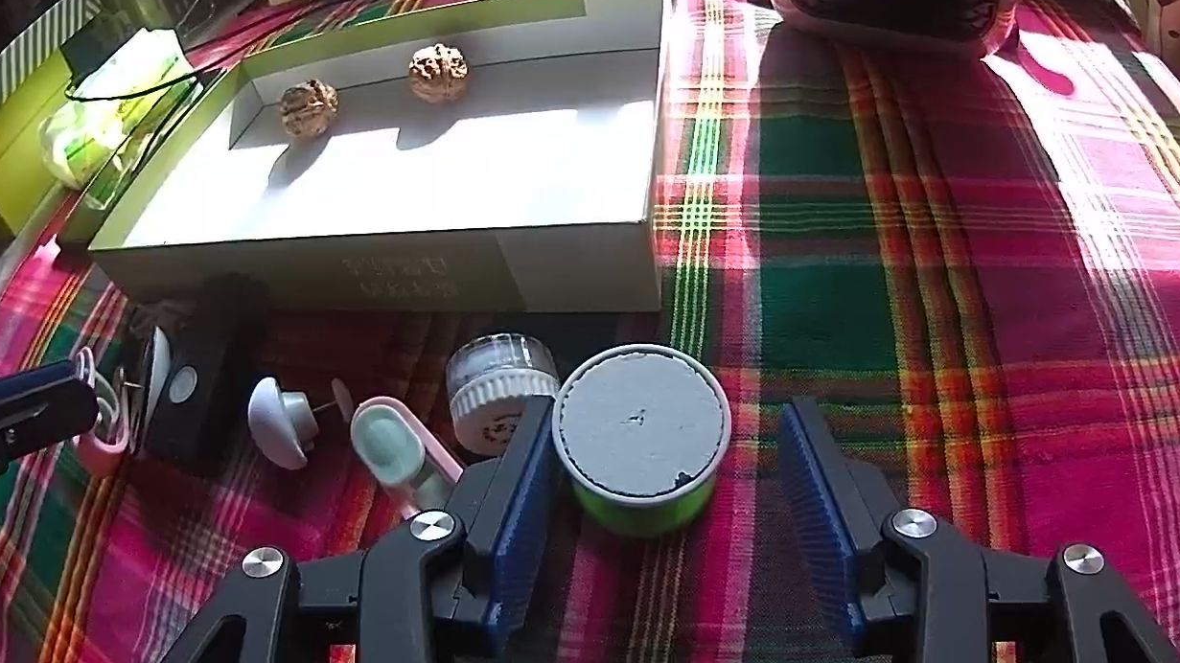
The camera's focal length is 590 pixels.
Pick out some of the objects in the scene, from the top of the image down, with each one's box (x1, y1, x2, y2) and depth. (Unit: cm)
- brown walnut: [407, 43, 469, 103], 22.6 cm
- brown walnut: [278, 80, 338, 140], 22.4 cm
- clear jar with white lid: [446, 332, 560, 456], 12.3 cm
- green jar with gray lid: [552, 344, 731, 537], 10.6 cm
- white plastic hook: [247, 377, 319, 470], 12.4 cm

